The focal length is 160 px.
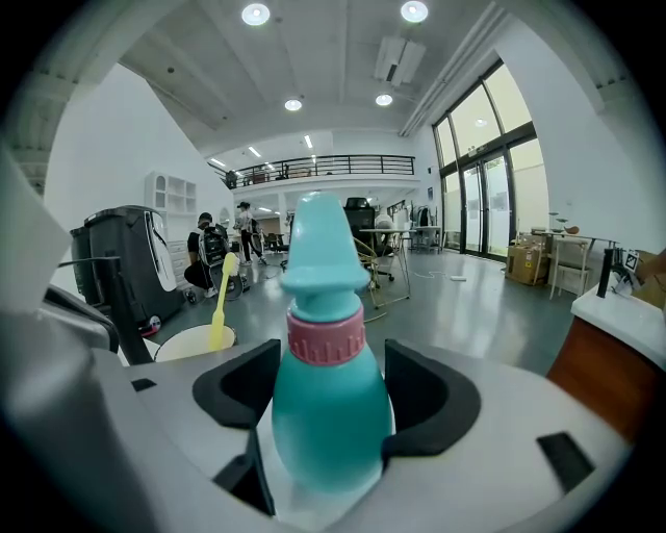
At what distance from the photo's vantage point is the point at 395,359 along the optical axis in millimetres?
66

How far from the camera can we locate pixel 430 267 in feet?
7.956

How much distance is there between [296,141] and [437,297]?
627.8 centimetres

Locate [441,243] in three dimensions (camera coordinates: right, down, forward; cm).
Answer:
(321.1, -62.8, 403.9)

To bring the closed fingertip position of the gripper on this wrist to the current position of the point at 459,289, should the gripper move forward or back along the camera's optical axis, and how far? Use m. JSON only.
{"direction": "forward", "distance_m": 1.363}

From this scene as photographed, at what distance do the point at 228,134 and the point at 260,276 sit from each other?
220.94 inches

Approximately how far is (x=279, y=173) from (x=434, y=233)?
559.2 cm

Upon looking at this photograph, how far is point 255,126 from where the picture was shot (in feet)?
13.118

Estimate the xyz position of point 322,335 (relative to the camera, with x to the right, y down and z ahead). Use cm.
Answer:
(-0.4, 2.6, 5.4)

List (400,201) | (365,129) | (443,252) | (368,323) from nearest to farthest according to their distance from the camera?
(368,323) → (443,252) → (365,129) → (400,201)

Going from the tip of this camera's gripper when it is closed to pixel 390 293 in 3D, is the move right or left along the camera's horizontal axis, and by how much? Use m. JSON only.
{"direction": "right", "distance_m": 0.609}

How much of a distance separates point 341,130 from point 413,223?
13.000 ft

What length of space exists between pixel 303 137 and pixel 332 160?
4.595 feet

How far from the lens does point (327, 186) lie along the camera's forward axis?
506.8 cm

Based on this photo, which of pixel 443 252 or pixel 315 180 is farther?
pixel 315 180

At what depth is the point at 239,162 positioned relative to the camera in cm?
505.6

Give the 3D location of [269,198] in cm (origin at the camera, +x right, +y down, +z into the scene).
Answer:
(-235.8, -247.5, 538.6)

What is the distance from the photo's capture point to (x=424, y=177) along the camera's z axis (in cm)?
430.4

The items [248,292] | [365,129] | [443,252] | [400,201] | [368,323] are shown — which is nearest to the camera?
[368,323]

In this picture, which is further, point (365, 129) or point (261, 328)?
point (365, 129)

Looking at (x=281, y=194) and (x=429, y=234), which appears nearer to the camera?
(x=429, y=234)

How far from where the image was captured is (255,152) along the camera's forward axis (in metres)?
4.850

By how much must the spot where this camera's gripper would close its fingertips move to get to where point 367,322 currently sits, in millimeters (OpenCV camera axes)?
(263, 360, 965)

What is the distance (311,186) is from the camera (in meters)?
5.113

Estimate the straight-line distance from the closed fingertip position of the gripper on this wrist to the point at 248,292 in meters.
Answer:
2.000

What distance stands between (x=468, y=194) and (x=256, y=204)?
22.577 ft

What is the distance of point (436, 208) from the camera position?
3.988 m
